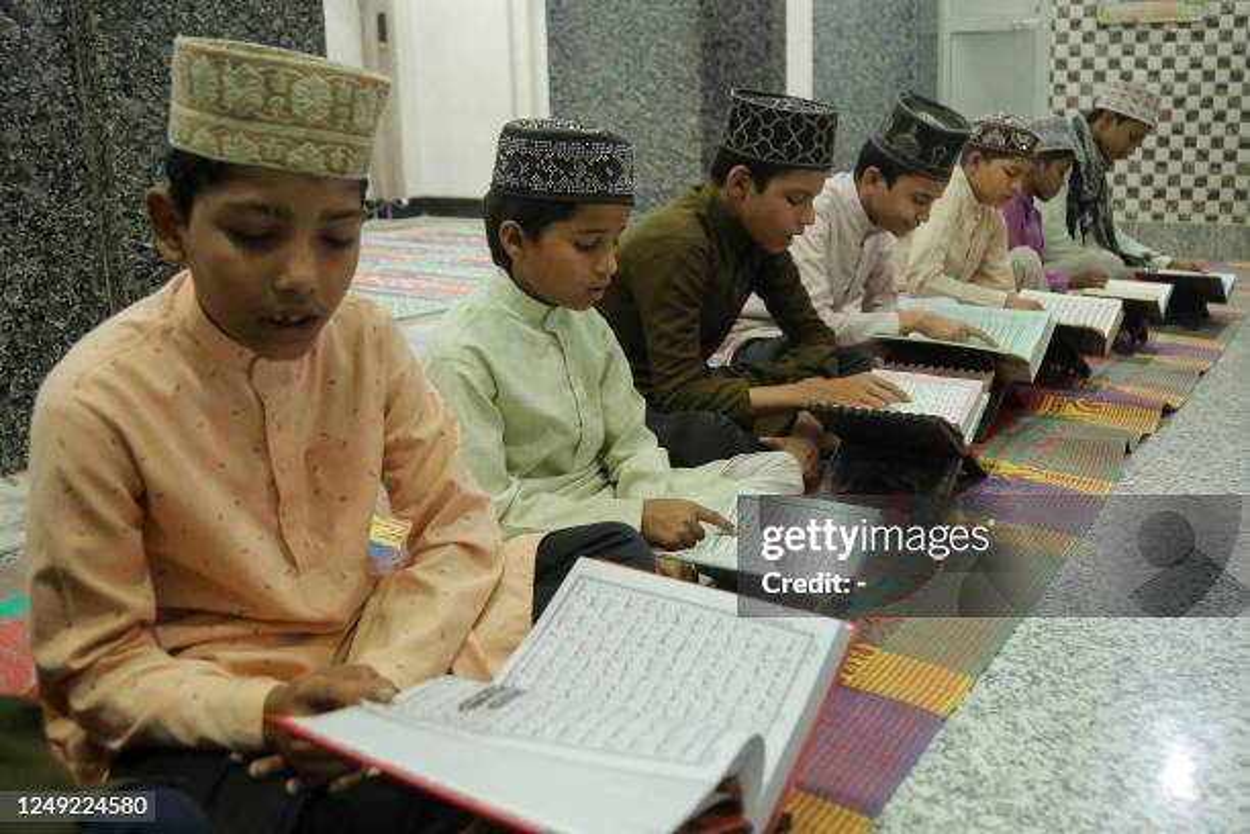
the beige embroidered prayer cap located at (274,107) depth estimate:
1.60 m
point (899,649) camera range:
2.18 m
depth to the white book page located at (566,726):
1.52 m
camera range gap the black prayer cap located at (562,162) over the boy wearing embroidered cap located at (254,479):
0.50 m
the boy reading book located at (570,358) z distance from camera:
2.29 m
